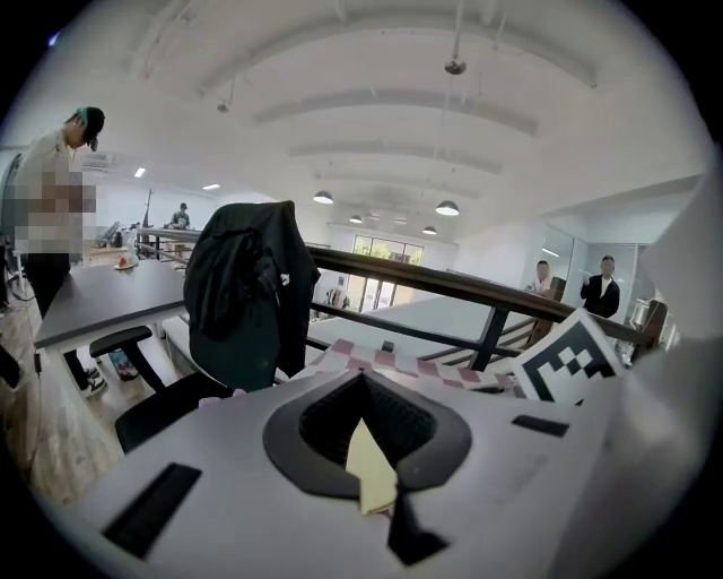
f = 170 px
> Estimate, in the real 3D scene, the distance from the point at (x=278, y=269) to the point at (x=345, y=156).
507.1 centimetres
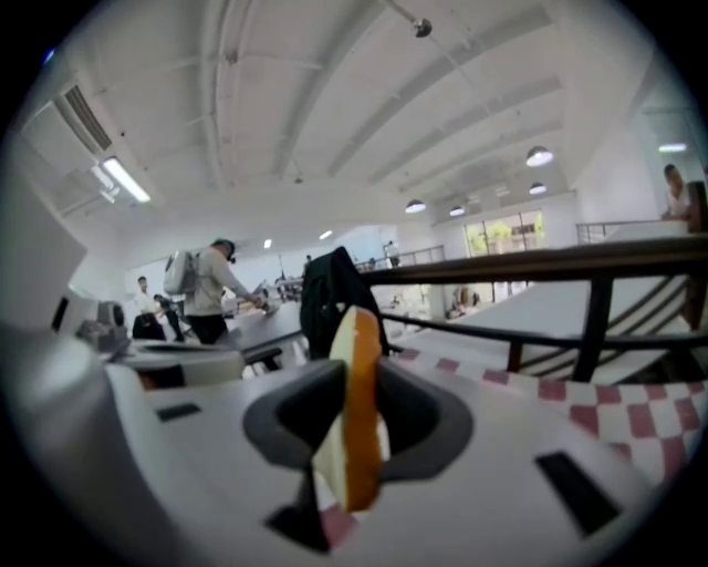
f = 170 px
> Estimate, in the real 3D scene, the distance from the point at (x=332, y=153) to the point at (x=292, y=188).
141.0 centimetres
